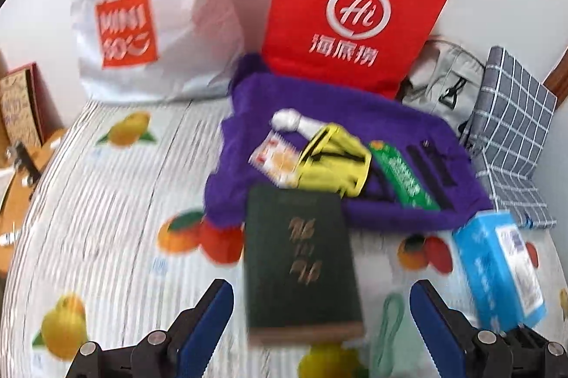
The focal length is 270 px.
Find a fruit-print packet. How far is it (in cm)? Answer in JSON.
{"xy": [274, 158], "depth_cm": 27.9}
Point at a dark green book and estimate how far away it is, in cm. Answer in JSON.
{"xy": [301, 291], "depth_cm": 16.8}
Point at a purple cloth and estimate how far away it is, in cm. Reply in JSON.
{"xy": [260, 94], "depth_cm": 31.3}
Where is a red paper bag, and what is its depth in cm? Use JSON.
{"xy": [356, 4], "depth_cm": 26.6}
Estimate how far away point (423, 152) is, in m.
0.39
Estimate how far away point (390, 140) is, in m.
0.38
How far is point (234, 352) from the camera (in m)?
0.19
